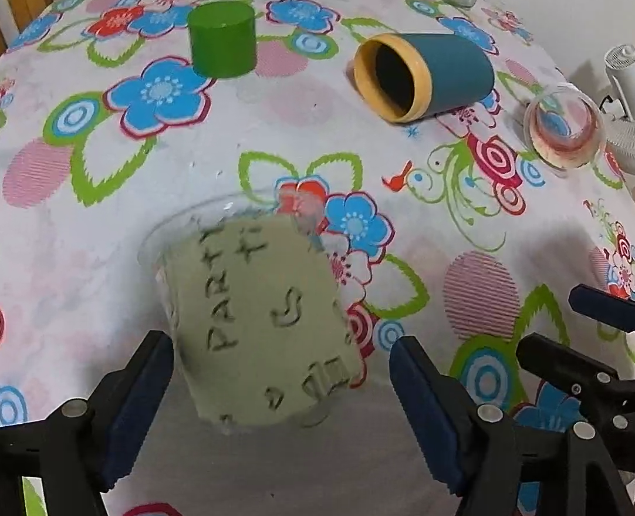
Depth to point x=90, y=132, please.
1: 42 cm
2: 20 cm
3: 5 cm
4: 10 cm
2
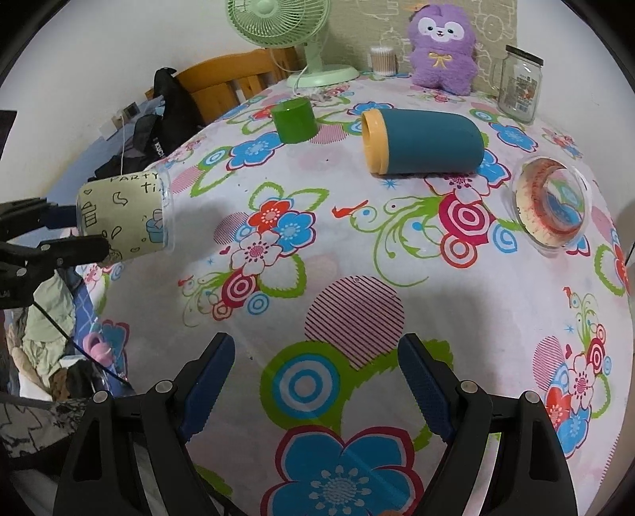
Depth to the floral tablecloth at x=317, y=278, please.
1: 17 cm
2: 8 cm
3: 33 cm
1
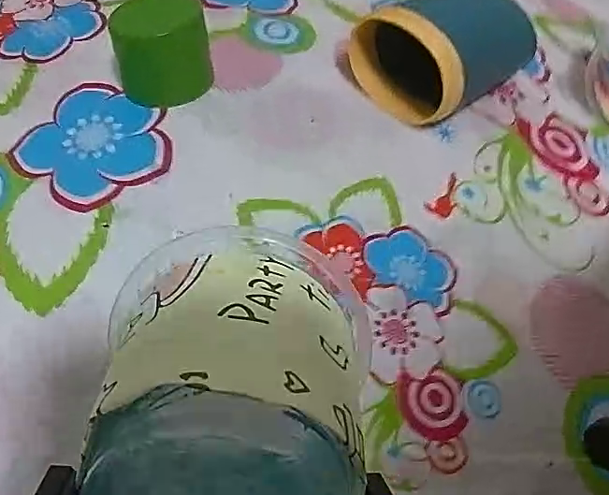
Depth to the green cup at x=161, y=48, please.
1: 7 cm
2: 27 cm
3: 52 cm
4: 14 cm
2
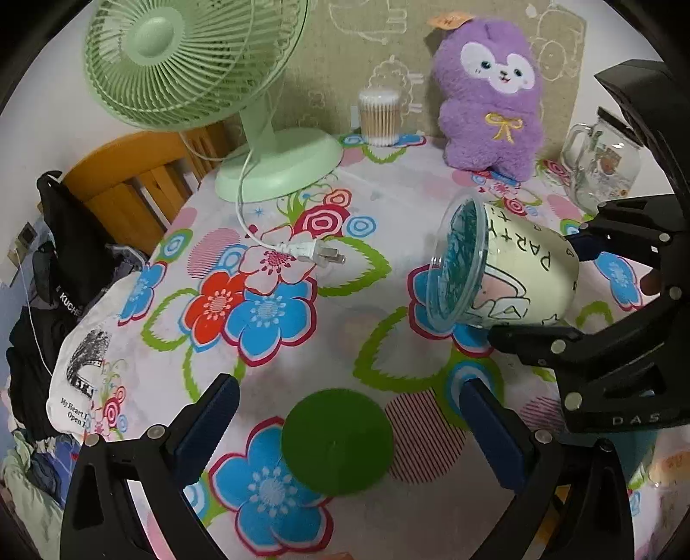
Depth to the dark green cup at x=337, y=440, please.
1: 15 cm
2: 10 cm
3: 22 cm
2
